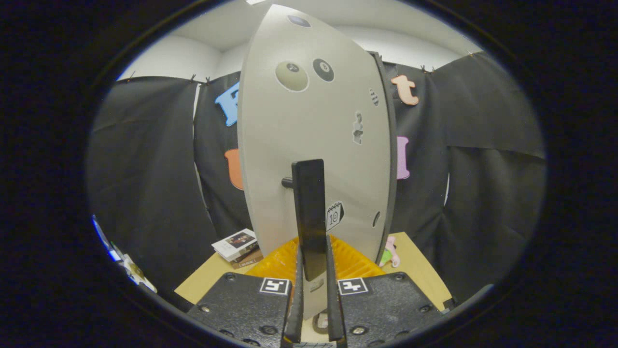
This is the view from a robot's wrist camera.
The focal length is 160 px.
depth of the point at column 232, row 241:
23.7 centimetres
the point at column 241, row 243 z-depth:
23.3 centimetres
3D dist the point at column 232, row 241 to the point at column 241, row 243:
1.9 centimetres
